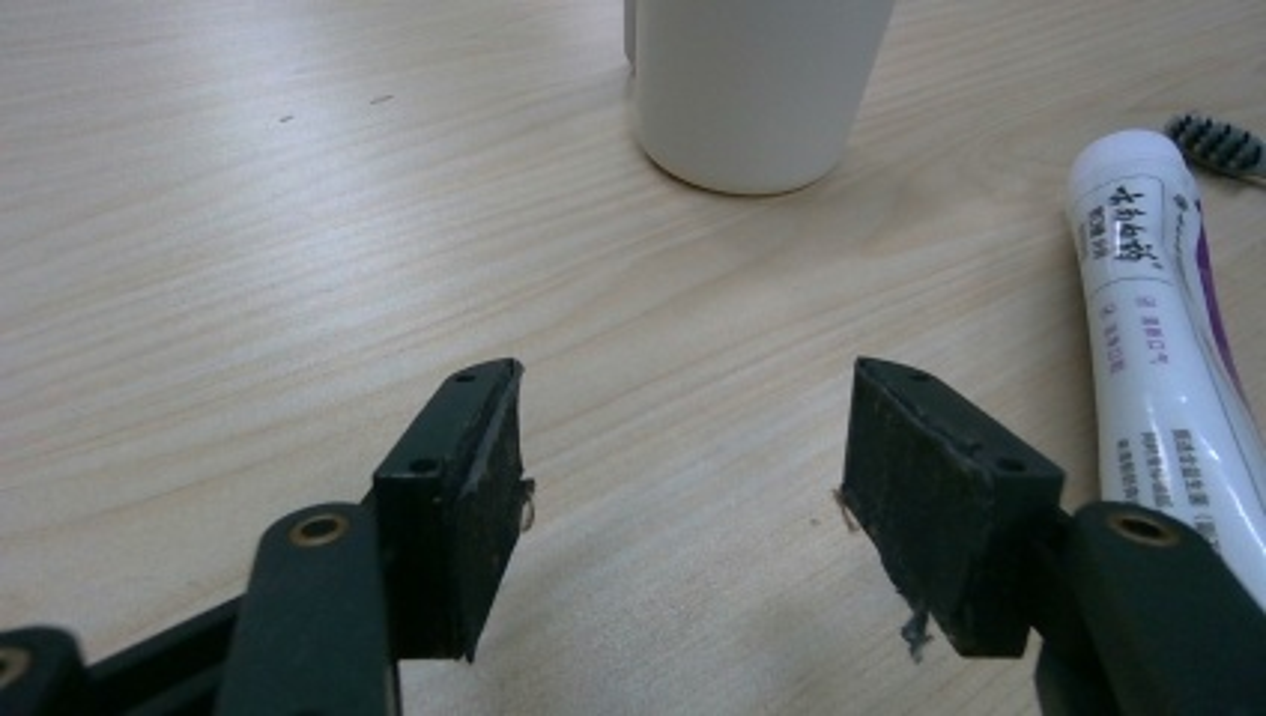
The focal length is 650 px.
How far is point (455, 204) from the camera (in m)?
0.185
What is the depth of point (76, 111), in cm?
20.9
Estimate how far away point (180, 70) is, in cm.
23.6
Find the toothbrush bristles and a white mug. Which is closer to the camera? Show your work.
Toothbrush bristles: at (1216, 141), depth ≈ 22.1 cm
White mug: at (756, 90), depth ≈ 17.0 cm
Compare the depths: 17.0 < 22.1
Answer: white mug
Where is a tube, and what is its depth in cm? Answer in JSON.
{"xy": [1165, 314], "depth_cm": 12.6}
